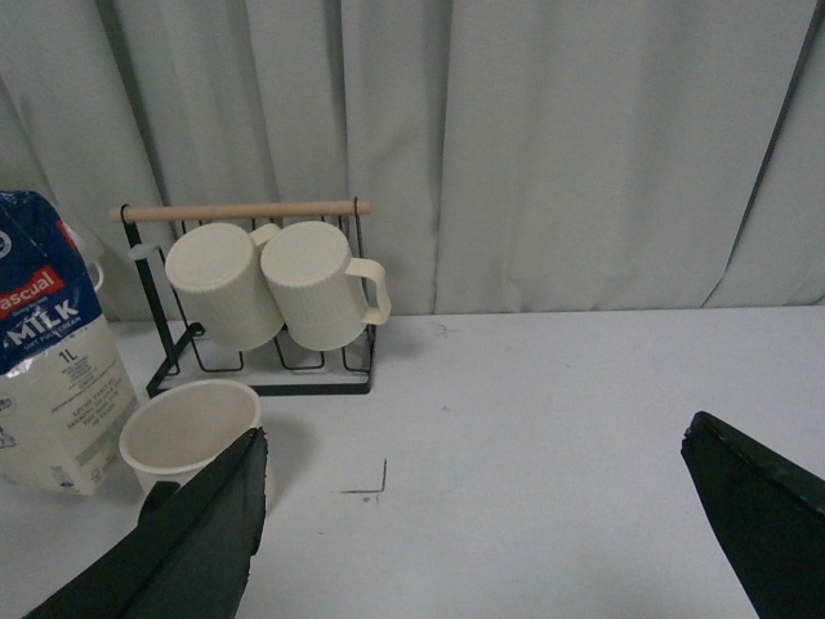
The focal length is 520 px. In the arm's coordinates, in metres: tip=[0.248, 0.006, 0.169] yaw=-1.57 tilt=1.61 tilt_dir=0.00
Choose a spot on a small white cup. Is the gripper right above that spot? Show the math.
Small white cup: pixel (184, 426)
Spot straight below the gripper: below the image
Error right in the image ≈ -0.196 m
Error up in the image ≈ 0.242 m
Image right, in the arm's axes = (cos(yaw), sin(yaw)) = (cos(-1.57), sin(-1.57)) = (0.001, -1.000)
Image up, in the arm's axes = (-sin(yaw), cos(yaw)) = (1.000, 0.001)
Move = error right * image right + error up * image up = -0.196 * (0.001, -1.000) + 0.242 * (1.000, 0.001) = (0.242, 0.196) m
Target = tip + move = (0.248, 0.006) + (0.242, 0.196) = (0.490, 0.202) m
Distance to move = sqrt(0.242^2 + 0.196^2) = 0.311 m
Lined up (within 0.02 m)? 0.311 >= 0.02, so no
